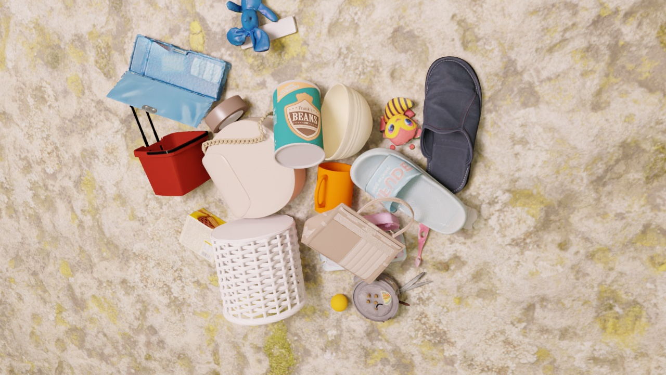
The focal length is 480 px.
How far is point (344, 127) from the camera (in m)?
0.903
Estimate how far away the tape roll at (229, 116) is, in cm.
102.9
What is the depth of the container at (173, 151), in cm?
106.2
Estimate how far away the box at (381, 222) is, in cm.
102.5
